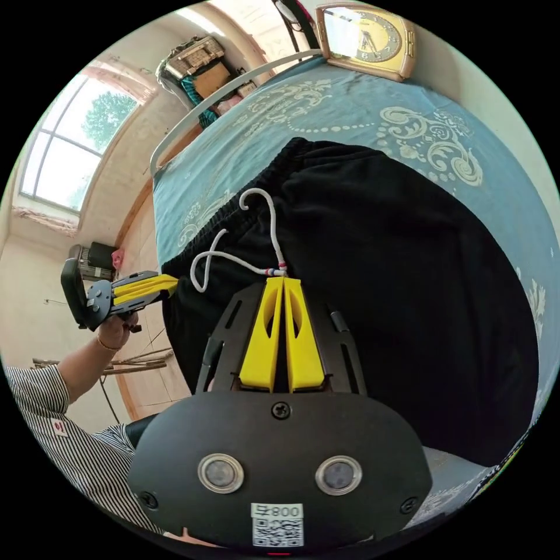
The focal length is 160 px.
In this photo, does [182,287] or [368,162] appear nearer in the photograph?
[368,162]

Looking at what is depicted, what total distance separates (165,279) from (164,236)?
179 millimetres

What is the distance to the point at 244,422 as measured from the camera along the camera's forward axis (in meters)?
0.040

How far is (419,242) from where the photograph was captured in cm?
13.2

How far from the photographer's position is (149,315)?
1193mm

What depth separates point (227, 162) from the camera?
273mm

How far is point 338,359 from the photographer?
66 mm

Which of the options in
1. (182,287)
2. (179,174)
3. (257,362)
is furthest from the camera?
(179,174)

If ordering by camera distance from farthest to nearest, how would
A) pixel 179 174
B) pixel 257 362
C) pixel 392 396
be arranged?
1. pixel 179 174
2. pixel 392 396
3. pixel 257 362

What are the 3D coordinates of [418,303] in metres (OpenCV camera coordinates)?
(0.136, 0.017, 0.130)

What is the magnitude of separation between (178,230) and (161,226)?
98 millimetres

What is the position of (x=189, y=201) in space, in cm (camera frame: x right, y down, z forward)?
(-20.7, -18.7, 30.1)

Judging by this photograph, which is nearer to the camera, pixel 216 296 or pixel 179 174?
pixel 216 296

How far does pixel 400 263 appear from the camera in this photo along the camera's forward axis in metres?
0.140

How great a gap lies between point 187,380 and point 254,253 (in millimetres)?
232

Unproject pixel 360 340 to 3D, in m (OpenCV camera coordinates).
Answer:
(0.077, 0.054, 0.146)

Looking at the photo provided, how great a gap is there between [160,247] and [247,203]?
27.6 centimetres

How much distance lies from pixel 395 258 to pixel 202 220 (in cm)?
31.1

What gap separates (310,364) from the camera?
65mm

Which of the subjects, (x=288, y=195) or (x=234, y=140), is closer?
(x=288, y=195)

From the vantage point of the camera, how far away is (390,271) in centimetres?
14.3

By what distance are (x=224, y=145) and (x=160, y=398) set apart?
72.00 inches

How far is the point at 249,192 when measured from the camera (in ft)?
0.637
